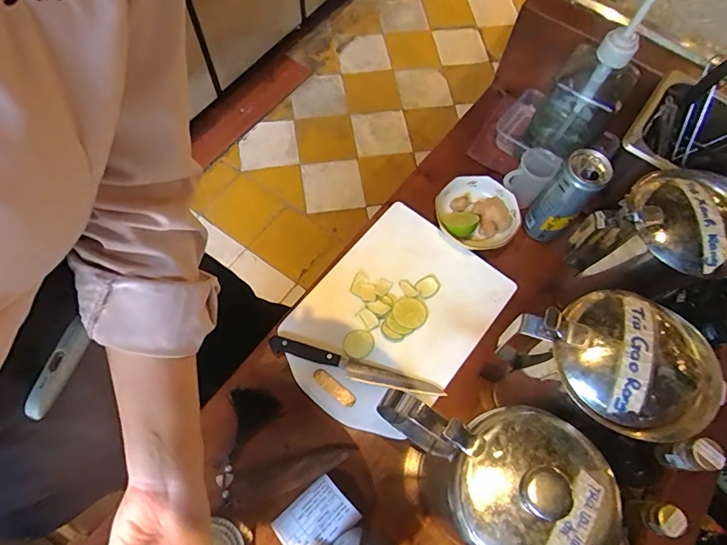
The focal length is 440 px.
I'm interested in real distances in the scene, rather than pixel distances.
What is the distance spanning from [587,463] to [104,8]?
428 mm

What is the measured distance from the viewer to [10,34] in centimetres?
15.5

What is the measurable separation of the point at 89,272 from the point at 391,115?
1.590m

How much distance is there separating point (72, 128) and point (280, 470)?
0.443m

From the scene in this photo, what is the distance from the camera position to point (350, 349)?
22.39 inches

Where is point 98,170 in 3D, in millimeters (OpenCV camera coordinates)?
(-125, -48, 208)

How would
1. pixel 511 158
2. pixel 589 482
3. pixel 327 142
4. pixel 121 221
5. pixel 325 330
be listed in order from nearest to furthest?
pixel 121 221 → pixel 589 482 → pixel 325 330 → pixel 511 158 → pixel 327 142

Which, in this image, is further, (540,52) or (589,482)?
(540,52)

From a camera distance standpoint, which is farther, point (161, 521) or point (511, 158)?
point (511, 158)

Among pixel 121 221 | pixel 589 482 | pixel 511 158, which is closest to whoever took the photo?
pixel 121 221

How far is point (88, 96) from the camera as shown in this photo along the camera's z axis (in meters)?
0.188

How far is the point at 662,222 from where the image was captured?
423mm

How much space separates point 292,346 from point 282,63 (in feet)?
5.405

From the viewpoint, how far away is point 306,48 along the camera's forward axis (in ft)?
6.183

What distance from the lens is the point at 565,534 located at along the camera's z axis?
33.2cm

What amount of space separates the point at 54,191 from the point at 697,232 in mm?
509

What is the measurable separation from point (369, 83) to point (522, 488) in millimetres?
1834

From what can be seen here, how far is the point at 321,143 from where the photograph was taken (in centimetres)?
163.5

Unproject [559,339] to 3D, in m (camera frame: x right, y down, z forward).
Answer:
(0.170, 0.058, 0.375)

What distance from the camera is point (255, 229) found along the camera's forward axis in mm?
1484

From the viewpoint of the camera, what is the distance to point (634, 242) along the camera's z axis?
1.446 feet

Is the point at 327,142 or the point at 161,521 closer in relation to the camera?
the point at 161,521

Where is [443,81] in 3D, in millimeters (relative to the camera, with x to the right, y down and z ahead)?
(344, -818, 1861)
